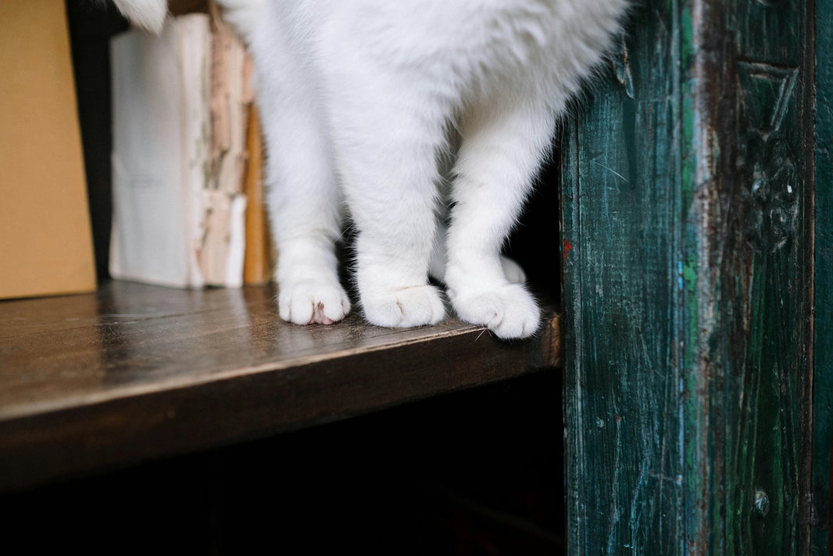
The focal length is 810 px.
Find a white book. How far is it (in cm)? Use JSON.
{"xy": [160, 152], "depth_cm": 62.0}
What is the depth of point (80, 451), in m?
0.31
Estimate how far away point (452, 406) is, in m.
0.69
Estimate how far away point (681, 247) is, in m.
0.38
